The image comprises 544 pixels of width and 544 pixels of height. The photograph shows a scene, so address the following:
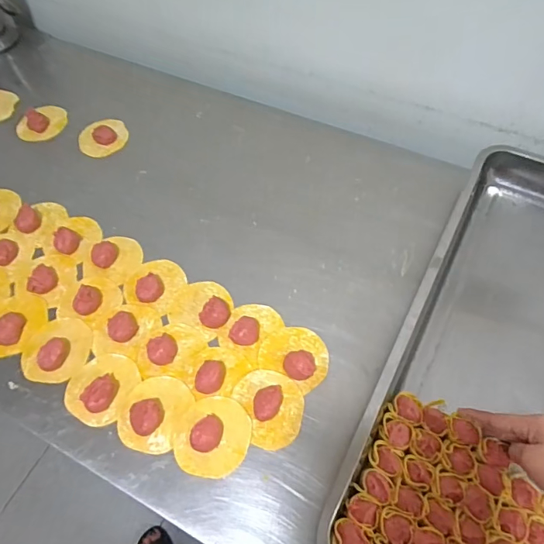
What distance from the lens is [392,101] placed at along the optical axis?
2.333 ft

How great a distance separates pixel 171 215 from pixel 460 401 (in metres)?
0.46

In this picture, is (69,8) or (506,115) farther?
(69,8)

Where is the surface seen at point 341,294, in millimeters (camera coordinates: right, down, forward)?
(90, 29, 582)

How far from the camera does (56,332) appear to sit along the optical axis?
1.847 ft

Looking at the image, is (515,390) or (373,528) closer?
(373,528)

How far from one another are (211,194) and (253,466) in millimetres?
385

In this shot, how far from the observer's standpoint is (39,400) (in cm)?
52.2

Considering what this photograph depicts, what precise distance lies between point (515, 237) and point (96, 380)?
1.893 feet

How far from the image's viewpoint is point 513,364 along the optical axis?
1.778 feet

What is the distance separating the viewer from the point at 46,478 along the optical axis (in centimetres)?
120.2

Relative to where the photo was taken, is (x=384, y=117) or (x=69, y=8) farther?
(x=69, y=8)

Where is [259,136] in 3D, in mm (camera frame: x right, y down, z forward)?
(-20, -229, 755)

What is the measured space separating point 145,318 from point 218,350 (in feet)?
0.35

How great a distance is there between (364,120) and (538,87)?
0.813ft

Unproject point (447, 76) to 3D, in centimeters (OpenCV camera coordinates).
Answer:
(25.9, -28.9, 66.0)

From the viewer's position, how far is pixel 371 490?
17.05 inches

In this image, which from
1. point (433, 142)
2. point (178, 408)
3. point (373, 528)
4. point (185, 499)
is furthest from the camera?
point (433, 142)

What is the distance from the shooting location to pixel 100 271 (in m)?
0.60

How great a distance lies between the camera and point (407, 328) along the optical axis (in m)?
0.51

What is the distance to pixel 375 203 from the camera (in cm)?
65.0

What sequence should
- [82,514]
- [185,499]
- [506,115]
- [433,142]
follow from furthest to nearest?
[82,514], [433,142], [506,115], [185,499]

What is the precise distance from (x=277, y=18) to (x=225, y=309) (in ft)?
1.79
